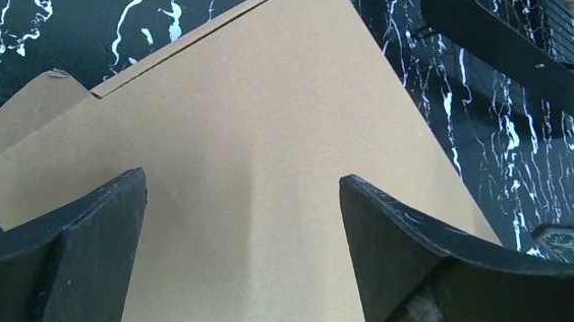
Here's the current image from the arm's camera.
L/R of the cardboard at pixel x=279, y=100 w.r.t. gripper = Right
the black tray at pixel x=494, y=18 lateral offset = Right 225 mm
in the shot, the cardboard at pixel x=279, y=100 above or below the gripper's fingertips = Above
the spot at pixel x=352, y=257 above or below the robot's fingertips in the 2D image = Below
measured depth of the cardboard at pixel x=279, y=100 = 217 mm
